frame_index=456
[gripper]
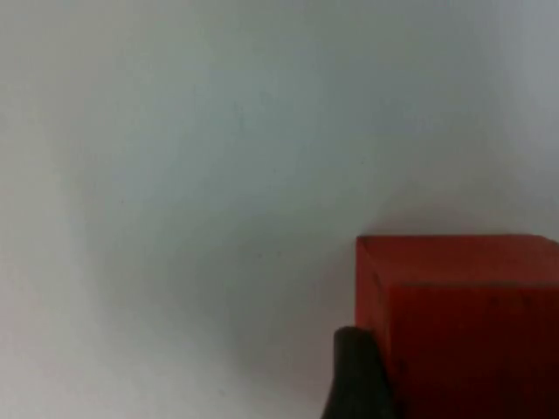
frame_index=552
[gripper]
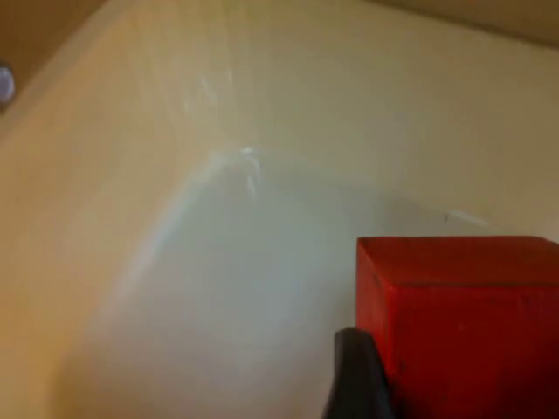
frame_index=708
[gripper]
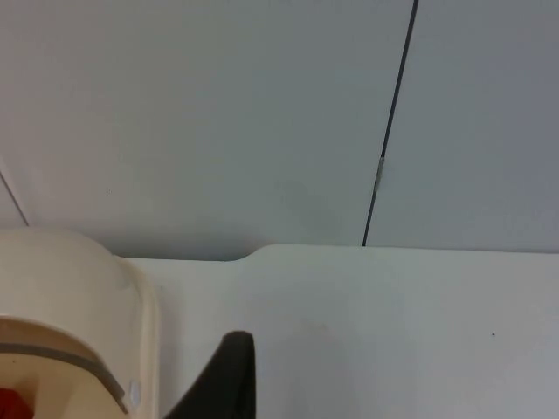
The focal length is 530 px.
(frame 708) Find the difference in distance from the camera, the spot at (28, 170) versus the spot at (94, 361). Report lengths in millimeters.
approx. 244 mm
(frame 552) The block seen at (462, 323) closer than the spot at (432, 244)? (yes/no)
yes
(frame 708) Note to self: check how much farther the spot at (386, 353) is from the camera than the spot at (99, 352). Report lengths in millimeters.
approx. 228 mm
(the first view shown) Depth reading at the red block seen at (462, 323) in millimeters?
approx. 97 mm
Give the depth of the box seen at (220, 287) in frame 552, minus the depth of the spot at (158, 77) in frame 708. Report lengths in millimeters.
-160 mm
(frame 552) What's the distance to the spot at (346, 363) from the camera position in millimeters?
approx. 96 mm
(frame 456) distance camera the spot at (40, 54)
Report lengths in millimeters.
approx. 137 mm
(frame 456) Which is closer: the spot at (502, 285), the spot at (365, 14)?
the spot at (502, 285)
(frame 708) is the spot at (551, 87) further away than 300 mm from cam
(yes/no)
yes
